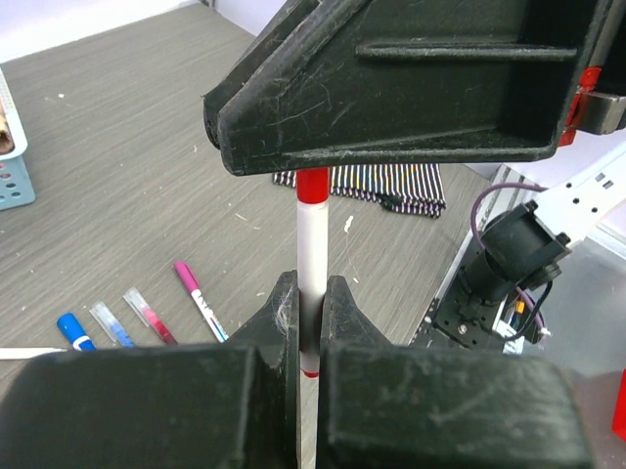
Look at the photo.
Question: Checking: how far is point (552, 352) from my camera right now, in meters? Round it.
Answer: 0.50 m

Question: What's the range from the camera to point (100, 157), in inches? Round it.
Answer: 20 in

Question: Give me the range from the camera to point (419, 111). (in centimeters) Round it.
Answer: 9 cm

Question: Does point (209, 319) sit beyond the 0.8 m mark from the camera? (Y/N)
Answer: N

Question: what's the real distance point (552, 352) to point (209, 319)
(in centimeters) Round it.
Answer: 44 cm

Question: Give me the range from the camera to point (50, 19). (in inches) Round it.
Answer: 24 in

